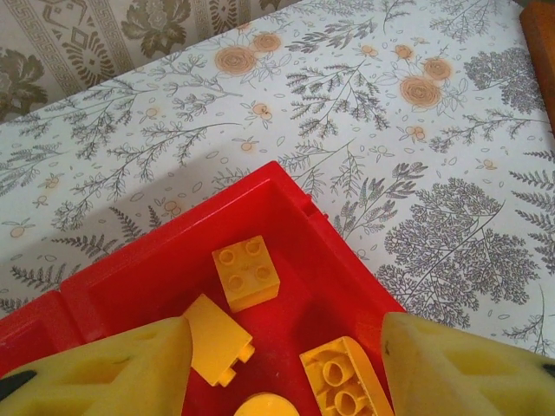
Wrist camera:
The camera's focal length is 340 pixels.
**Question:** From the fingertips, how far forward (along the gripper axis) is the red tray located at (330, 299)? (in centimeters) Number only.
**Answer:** 8.9

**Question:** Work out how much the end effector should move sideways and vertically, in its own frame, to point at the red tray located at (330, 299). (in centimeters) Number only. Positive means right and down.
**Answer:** [+2.8, +6.5]

